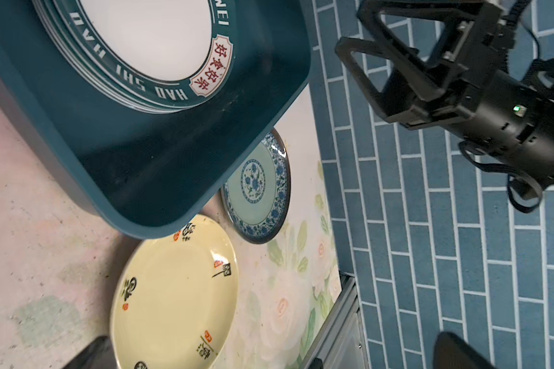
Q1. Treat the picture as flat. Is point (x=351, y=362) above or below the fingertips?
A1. below

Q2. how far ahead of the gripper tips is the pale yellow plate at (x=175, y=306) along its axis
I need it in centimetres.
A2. approximately 16.5 centimetres

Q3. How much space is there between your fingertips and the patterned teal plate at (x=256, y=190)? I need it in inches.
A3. approximately 13.6 inches

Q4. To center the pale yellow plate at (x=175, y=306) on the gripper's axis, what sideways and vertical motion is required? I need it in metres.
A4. left: 0.092 metres and down: 0.173 metres

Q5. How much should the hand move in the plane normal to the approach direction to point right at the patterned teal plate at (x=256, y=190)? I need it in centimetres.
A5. left: 1.7 centimetres and down: 14.2 centimetres

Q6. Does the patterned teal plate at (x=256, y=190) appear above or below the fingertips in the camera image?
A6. above

